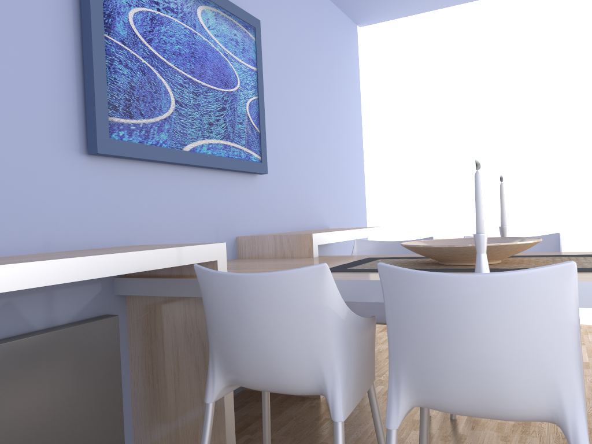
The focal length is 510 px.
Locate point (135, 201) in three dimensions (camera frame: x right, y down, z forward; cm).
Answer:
(-67, -9, 215)

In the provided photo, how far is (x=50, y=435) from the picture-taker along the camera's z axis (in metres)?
1.66

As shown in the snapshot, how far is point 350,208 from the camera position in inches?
172

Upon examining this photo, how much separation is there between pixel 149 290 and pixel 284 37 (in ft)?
7.07

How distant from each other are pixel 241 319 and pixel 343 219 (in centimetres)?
286

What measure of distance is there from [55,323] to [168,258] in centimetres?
51

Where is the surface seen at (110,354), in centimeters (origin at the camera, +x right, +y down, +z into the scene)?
(-68, 49, 189)

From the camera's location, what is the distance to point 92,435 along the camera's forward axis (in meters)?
1.80

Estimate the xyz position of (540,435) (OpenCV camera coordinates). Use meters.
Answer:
(0.98, 0.86, 2.06)

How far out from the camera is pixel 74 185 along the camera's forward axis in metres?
1.88

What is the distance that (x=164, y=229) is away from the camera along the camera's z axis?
2298 mm

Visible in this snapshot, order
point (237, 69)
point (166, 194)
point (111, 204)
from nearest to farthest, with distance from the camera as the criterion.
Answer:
point (111, 204), point (166, 194), point (237, 69)

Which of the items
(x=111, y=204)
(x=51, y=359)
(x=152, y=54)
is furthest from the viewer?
(x=152, y=54)

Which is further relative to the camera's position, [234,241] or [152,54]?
[234,241]

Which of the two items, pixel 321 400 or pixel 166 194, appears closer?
pixel 166 194

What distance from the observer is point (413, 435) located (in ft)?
6.93

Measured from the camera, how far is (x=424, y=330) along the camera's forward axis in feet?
3.97

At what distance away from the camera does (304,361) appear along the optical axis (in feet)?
4.57

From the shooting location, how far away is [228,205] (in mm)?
2758

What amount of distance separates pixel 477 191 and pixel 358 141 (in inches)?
125

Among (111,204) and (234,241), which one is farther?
(234,241)

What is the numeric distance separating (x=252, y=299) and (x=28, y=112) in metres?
1.03

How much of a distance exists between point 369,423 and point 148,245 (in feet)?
4.03
